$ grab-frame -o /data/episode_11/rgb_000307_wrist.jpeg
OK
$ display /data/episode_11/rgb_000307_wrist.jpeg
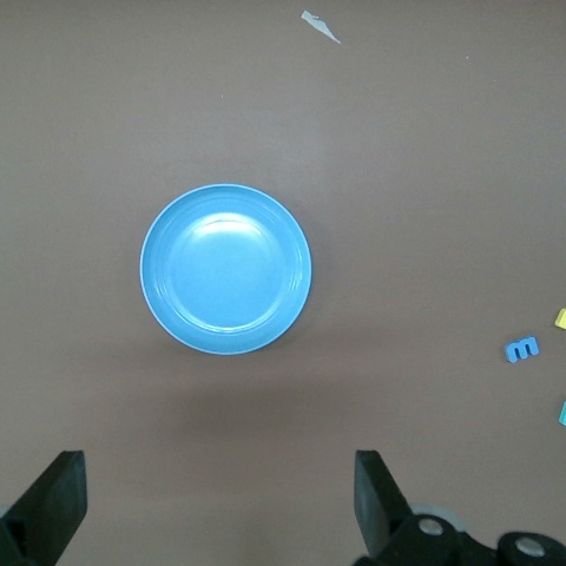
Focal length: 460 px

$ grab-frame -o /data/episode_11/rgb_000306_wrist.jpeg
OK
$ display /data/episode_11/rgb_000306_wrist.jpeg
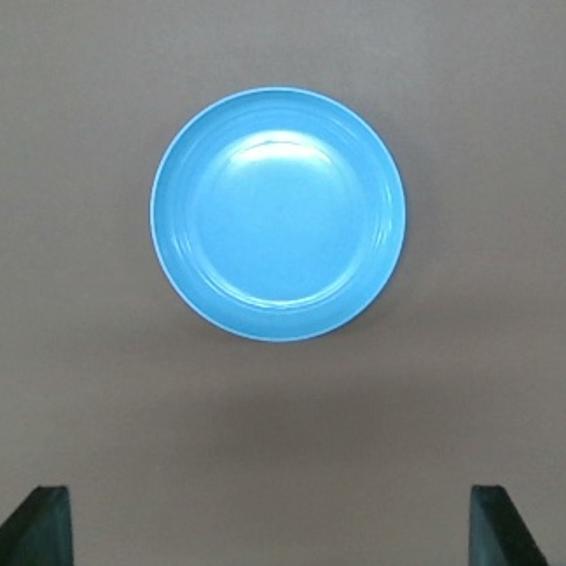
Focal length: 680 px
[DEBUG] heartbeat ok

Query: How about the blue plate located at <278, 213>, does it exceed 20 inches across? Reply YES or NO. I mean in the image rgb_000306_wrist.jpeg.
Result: NO
